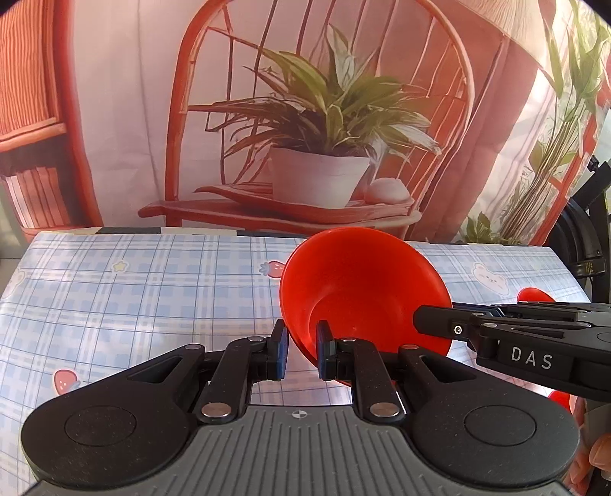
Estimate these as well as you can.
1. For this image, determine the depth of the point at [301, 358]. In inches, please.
8.6 in.
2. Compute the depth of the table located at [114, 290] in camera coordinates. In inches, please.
Approximately 9.0 in.
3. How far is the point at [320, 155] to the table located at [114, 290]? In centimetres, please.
That's roughly 29.0 cm.
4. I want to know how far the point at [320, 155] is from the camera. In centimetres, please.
That's 35.6 cm.
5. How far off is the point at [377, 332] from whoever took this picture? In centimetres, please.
The depth is 19.4 cm.
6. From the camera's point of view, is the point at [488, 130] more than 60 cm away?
no
